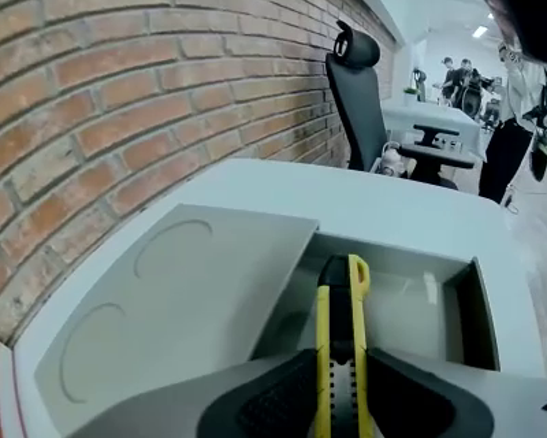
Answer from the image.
How far off is the open grey box seen at (479, 312) from the spot at (505, 346)? (in centimetres) 4.7
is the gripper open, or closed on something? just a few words closed on something
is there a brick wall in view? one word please yes
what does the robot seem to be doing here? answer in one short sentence it seems to be putting a yellow and black utility knife into a box or taking it out.
